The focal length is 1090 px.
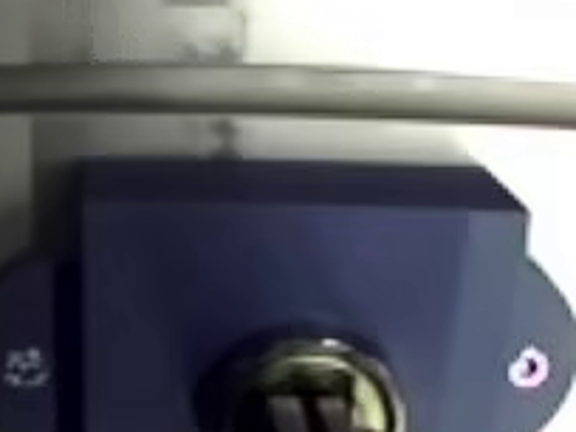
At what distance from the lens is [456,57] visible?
0.194 m

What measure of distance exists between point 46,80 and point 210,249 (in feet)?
0.145

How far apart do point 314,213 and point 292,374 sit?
0.087ft

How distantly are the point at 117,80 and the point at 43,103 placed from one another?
0.014m

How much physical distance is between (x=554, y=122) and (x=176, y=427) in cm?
9.2

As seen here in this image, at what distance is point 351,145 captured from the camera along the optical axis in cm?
19.6

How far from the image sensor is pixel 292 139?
194 millimetres

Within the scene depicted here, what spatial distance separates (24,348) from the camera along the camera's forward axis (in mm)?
191

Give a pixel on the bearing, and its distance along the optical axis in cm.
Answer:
[320, 351], 17.9 cm

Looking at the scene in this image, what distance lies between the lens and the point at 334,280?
0.181 metres

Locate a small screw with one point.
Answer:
[523, 365]

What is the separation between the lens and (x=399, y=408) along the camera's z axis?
0.183 m

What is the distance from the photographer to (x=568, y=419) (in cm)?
22.5

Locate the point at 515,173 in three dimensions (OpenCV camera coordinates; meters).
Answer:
(0.043, -0.008, 0.204)

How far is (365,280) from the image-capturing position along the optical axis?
18.2cm

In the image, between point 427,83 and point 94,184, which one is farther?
point 427,83

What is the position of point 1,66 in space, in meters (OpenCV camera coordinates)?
(-0.050, -0.027, 0.188)
